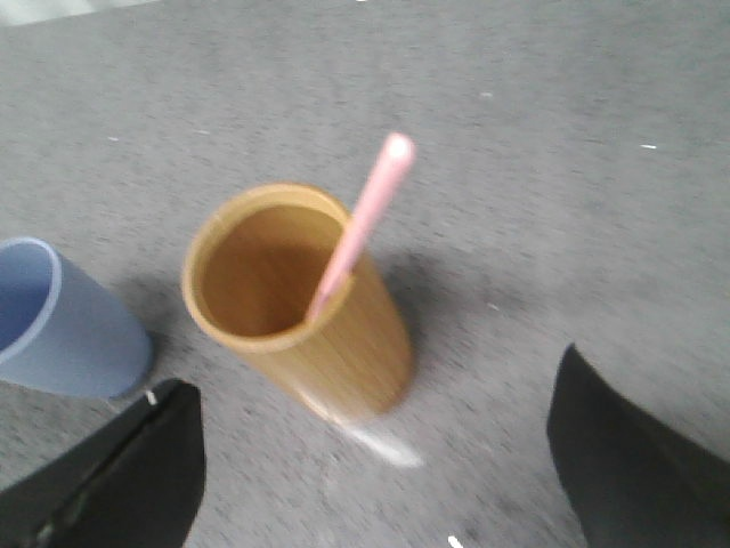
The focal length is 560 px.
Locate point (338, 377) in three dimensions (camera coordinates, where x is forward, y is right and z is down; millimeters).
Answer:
(268, -11, 56)

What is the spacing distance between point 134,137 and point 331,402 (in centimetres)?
35.6

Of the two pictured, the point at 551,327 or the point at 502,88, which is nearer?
the point at 551,327

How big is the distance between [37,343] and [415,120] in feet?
0.980

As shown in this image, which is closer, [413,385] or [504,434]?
[504,434]

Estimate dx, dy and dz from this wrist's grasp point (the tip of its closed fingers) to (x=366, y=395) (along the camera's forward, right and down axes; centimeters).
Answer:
(18.4, 0.0, 4.0)

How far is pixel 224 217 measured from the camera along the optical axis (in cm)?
26.8

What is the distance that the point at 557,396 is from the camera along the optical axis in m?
0.110

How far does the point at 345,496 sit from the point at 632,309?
0.637 ft

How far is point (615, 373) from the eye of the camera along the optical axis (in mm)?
309

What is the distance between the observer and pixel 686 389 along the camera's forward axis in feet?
0.971

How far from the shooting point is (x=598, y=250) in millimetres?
347

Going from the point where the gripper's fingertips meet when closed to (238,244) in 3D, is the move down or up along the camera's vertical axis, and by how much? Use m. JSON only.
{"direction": "up", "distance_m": 0.040}

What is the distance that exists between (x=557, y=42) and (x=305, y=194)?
0.952ft

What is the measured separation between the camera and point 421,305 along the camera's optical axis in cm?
36.0

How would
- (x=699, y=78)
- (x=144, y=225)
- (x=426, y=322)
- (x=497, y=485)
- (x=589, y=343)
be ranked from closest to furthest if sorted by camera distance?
1. (x=497, y=485)
2. (x=589, y=343)
3. (x=426, y=322)
4. (x=699, y=78)
5. (x=144, y=225)

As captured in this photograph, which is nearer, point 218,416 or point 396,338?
point 396,338

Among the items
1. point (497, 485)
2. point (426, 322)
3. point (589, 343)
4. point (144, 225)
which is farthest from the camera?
point (144, 225)

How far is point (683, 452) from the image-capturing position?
8.0 centimetres

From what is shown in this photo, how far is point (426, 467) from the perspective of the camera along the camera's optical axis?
31.1 cm

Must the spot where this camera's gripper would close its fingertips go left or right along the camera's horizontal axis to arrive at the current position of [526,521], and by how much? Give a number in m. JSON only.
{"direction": "right", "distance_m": 0.080}

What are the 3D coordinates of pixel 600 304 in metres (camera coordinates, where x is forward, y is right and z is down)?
(0.330, 0.140, 0.025)

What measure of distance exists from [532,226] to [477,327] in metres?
0.079

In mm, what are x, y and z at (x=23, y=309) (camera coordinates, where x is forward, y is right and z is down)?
(359, -214, 31)

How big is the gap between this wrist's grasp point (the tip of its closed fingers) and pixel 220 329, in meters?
0.139

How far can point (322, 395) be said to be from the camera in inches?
11.05
